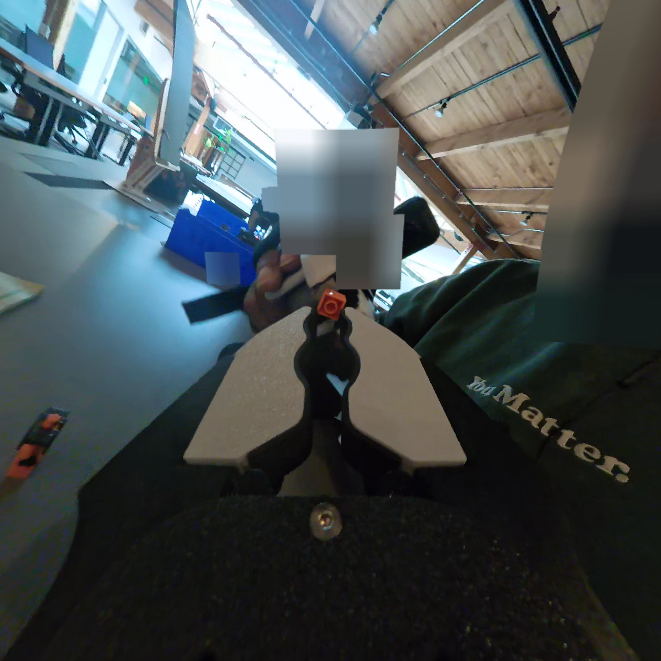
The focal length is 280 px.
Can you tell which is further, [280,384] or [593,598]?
[280,384]

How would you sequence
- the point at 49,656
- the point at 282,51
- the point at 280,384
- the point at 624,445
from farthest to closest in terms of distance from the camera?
the point at 282,51, the point at 624,445, the point at 280,384, the point at 49,656

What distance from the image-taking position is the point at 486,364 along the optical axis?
0.880 ft

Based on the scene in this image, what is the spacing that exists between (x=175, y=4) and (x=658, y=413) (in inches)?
49.50

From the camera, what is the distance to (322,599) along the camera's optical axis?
41 millimetres

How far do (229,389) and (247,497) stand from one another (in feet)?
0.113

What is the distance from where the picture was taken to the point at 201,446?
2.57 inches

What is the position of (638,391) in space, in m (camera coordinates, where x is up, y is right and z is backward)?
(-0.041, 0.205, -0.184)

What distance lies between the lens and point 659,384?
181 mm

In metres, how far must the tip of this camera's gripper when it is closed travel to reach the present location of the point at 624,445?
0.200

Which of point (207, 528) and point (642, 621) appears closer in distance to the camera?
point (207, 528)

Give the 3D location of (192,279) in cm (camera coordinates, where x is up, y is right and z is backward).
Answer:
(9.7, -26.0, -52.2)

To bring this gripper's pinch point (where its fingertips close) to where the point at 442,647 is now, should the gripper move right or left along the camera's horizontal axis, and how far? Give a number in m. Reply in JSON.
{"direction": "right", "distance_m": 0.016}

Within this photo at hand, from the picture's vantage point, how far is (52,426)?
0.142m

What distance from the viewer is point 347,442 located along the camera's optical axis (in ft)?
0.244

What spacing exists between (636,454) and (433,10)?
423.3 cm

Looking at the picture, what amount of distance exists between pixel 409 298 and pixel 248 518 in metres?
0.432

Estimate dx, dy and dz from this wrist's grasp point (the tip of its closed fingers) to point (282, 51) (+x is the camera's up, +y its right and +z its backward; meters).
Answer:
(4.053, -0.694, -3.899)

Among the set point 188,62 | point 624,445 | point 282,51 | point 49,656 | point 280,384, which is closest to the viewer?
point 49,656

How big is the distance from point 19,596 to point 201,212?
4.580ft

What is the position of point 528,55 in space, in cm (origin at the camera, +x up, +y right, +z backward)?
(259.6, 186.9, -261.6)

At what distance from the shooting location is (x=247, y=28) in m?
4.648

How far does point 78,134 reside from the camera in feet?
12.471

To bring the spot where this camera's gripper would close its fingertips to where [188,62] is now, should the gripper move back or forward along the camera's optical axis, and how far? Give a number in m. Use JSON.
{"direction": "forward", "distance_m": 0.790}

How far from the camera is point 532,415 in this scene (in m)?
0.208

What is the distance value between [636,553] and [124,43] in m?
8.121

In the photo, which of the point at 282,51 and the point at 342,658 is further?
the point at 282,51
